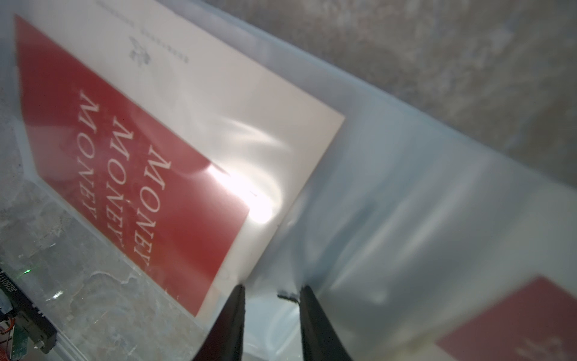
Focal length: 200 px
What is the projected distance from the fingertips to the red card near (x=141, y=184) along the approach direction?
The red card near (x=141, y=184): 3.0 centimeters.
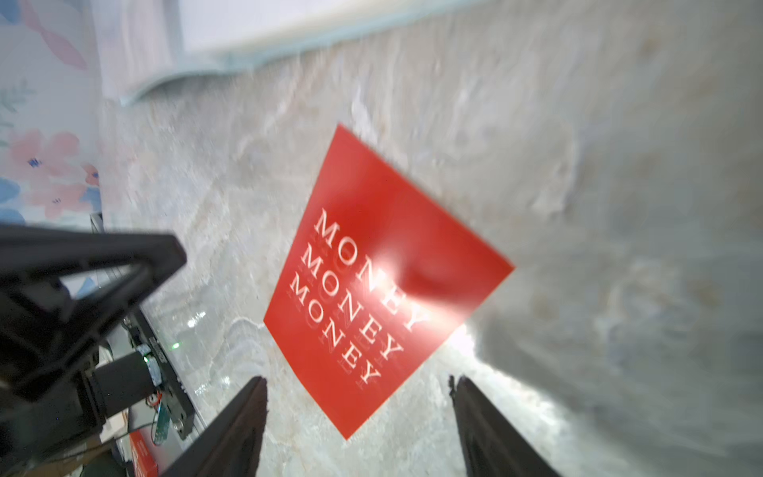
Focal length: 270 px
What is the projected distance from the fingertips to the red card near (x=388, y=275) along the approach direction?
The red card near (x=388, y=275): 4.3 centimeters.
